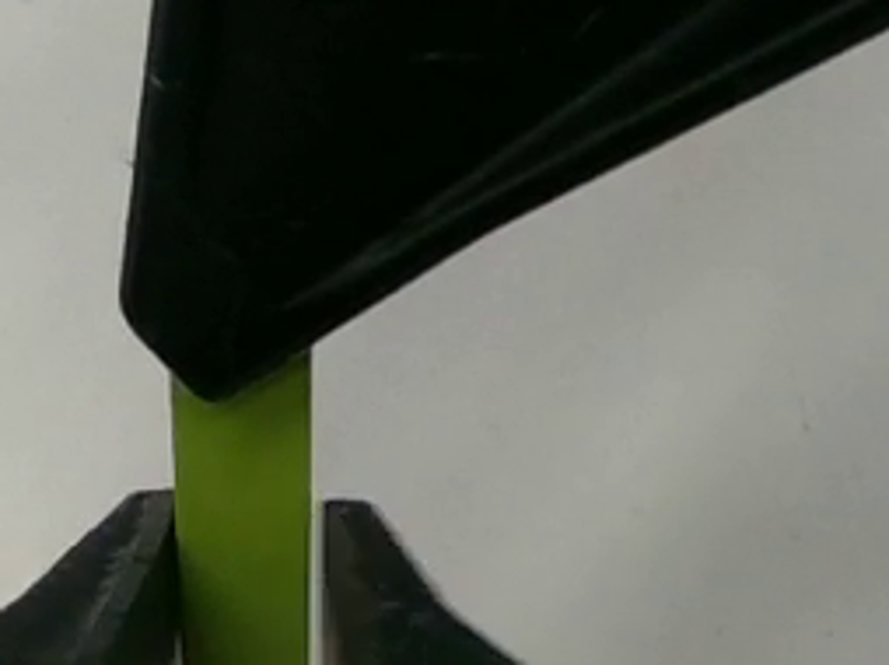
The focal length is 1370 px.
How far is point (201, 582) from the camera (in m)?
0.135
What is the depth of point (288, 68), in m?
0.101
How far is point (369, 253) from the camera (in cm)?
10.8
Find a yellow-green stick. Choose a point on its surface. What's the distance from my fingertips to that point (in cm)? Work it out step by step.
Where the fingertips would meet: at (250, 527), depth ≈ 14.9 cm
Yellow-green stick: at (239, 491), depth ≈ 13.2 cm
Forward = object depth - fingertip depth = 13.2 - 14.9 = -1.7 cm
Right of the fingertips ≈ 0.0 cm
Down from the fingertips ≈ -0.5 cm
Total distance = √(forward² + right² + down²) = √((-1.7)² + 0.0² + (-0.5)²) = 1.8 cm
